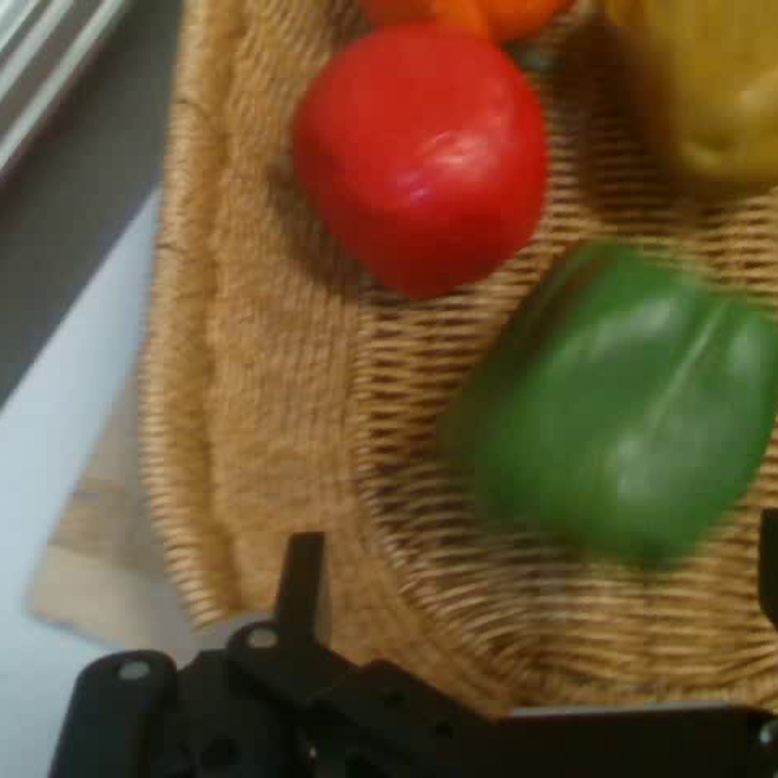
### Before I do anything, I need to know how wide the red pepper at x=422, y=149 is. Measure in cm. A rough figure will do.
Something like 7 centimeters.

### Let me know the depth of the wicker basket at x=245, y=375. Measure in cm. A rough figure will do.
Close to 29 centimeters.

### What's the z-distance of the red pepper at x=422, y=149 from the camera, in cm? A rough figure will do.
The depth is 26 centimeters.

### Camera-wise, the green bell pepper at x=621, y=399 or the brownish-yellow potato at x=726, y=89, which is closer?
Going with the green bell pepper.

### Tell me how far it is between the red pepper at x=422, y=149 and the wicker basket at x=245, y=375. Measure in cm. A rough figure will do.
Looks like 8 centimeters.

